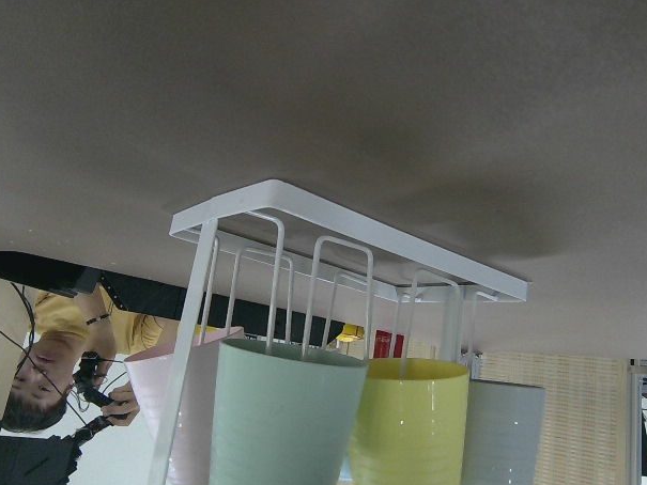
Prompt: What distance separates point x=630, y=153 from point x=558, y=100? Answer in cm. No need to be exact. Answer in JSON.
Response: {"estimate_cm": 4}

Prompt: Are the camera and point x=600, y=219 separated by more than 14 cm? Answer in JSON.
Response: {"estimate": true}

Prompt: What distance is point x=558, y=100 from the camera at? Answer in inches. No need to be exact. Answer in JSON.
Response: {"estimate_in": 6}

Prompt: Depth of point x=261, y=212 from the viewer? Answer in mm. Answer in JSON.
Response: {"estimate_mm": 261}

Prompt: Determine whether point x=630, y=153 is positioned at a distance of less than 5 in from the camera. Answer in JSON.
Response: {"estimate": false}

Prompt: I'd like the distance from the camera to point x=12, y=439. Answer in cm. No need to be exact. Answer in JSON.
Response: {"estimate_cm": 108}

